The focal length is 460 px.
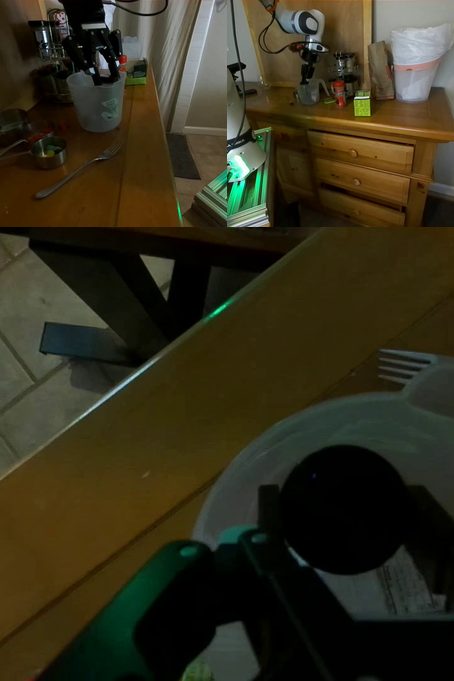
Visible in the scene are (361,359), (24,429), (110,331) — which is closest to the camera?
(361,359)

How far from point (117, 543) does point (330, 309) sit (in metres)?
0.199

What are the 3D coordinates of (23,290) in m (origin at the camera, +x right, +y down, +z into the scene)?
(-0.537, -0.435, 1.276)

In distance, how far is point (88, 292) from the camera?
0.701 m

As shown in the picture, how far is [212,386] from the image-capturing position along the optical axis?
29.3cm

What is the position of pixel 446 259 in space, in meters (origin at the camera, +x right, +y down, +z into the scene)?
(0.139, -0.124, 0.285)

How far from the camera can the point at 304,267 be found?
11.59 inches

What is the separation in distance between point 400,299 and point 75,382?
108.3cm

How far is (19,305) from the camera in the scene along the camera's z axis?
1.276m

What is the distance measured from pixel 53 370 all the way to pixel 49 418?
0.412 ft

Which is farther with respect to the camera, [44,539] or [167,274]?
[167,274]

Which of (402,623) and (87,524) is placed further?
(87,524)

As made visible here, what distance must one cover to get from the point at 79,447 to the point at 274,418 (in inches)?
4.86

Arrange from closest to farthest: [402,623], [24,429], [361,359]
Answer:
[402,623] → [361,359] → [24,429]

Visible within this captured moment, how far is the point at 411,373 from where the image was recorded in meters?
0.279

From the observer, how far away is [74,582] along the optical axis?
29.2cm

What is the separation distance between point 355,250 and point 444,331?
0.077m

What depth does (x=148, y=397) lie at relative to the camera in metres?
0.297

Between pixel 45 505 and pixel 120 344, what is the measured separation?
0.909 m

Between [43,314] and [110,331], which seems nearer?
[110,331]

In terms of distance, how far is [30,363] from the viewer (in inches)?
49.73

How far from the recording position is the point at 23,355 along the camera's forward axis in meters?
1.267

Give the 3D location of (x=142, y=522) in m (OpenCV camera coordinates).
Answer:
(-0.052, 0.043, 0.290)
